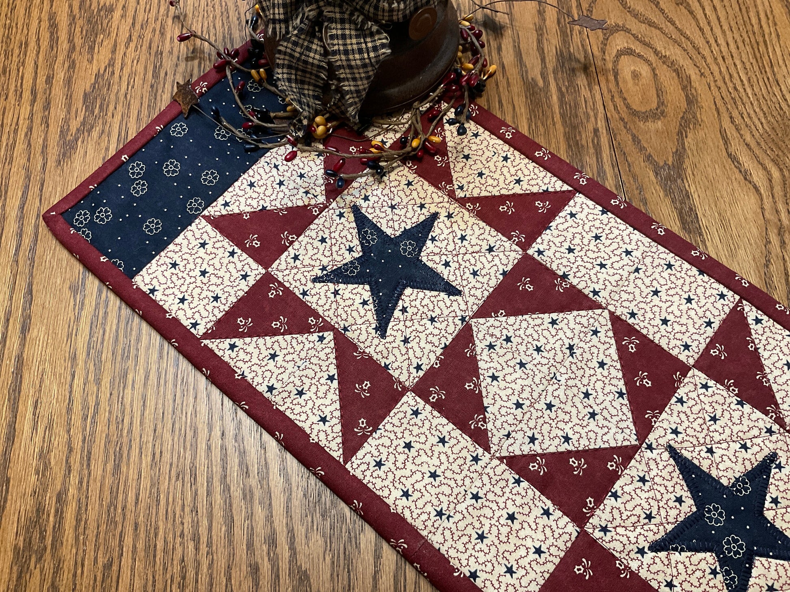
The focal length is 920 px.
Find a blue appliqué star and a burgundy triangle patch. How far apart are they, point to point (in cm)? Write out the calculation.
Blue appliqué star: at (389, 267), depth: about 54.1 cm
Burgundy triangle patch: at (573, 476), depth: about 49.2 cm
Difference across the image: about 15.1 cm
Depth difference = 54.1 - 49.2 = 4.9 cm
Total distance = sqrt(difference across the image^2 + depth difference^2) = sqrt(15.1^2 + 4.9^2) = 15.9 cm
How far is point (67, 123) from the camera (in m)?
0.595
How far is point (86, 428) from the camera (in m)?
0.515
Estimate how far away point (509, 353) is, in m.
0.519
